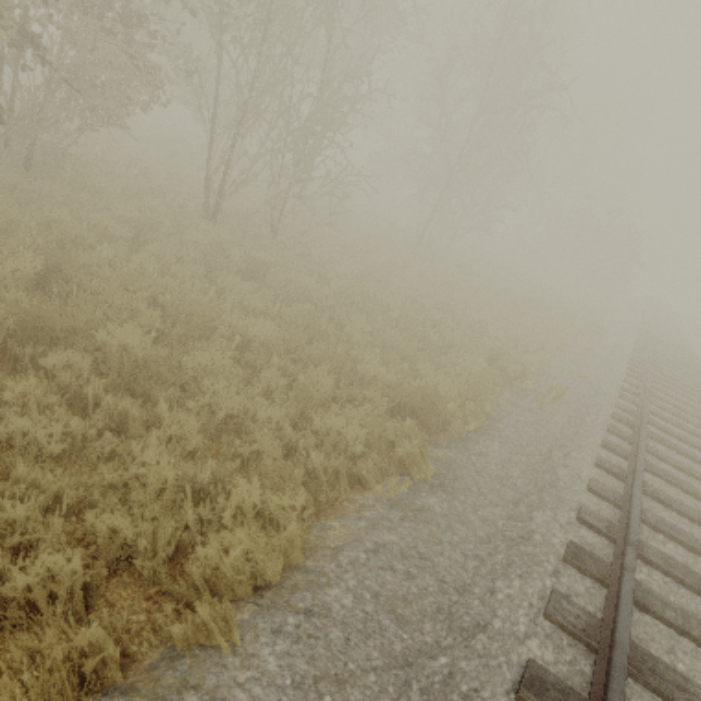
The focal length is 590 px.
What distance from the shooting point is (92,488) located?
426 centimetres

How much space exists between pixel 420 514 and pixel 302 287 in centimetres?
707

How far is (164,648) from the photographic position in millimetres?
3262

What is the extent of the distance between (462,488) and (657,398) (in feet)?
31.4

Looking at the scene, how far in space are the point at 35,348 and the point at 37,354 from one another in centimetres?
7

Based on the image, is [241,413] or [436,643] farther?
[241,413]

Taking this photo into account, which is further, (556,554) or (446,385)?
(446,385)

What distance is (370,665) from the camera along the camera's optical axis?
11.4ft

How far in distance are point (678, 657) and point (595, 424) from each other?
18.1 feet

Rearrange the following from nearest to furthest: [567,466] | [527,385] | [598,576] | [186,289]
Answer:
[598,576]
[567,466]
[186,289]
[527,385]

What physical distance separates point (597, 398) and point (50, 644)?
1102 cm

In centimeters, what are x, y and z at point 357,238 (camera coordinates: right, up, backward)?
(22, 405, -2195)

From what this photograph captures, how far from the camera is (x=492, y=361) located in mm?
12481

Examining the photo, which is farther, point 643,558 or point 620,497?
point 620,497

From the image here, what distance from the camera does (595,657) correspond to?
4.17m

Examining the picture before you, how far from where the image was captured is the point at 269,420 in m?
6.41

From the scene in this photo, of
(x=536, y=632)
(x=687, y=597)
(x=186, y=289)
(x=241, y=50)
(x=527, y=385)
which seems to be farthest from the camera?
(x=241, y=50)

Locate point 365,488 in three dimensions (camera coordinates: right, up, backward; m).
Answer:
(0.14, -1.42, -5.95)

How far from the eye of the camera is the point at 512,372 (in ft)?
37.4

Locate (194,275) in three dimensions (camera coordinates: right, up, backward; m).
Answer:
(-2.63, 1.24, -9.79)

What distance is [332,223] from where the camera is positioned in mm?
15280

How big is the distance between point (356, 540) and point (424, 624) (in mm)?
866
